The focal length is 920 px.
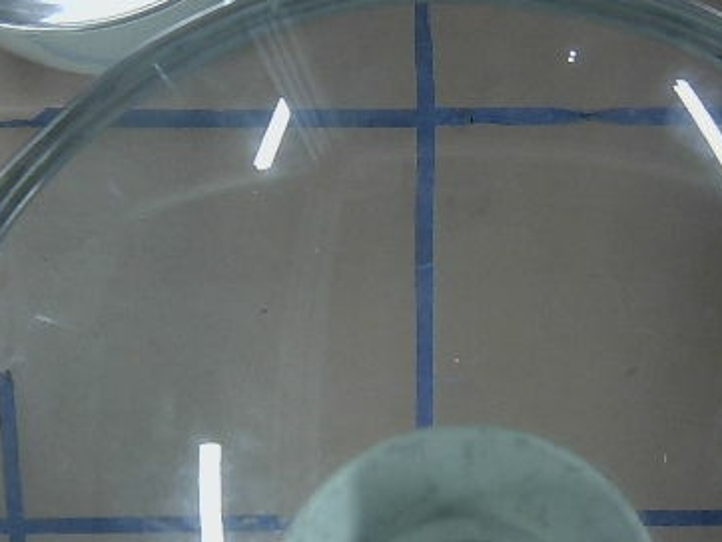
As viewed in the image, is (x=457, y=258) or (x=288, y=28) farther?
(x=457, y=258)

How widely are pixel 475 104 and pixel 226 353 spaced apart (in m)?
0.192

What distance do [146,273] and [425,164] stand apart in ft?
0.530

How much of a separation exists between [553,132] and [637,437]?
7.32 inches

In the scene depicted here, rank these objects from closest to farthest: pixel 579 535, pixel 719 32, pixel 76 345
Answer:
1. pixel 579 535
2. pixel 719 32
3. pixel 76 345

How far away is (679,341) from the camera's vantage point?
53.0 cm

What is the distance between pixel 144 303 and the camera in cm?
49.3

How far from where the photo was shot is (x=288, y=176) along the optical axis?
1.663 feet

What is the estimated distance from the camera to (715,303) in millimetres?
527

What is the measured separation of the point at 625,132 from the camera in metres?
0.509

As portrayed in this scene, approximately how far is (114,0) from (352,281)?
20.2cm

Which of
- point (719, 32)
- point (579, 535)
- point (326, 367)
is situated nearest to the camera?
point (579, 535)

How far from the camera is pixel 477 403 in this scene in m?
0.536

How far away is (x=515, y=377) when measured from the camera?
0.534 metres

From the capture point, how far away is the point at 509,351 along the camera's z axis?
533mm

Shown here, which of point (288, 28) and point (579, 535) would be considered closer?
point (579, 535)

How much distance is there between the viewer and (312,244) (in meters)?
0.515

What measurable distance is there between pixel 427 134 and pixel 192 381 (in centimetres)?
18.7

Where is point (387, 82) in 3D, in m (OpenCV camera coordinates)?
(0.015, -0.101, 0.506)

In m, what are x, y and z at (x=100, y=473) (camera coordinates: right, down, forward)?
(-0.144, 0.112, 0.509)

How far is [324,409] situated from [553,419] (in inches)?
5.34

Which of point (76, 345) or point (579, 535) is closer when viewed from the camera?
point (579, 535)

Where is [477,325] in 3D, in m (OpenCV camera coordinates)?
(0.068, 0.032, 0.532)
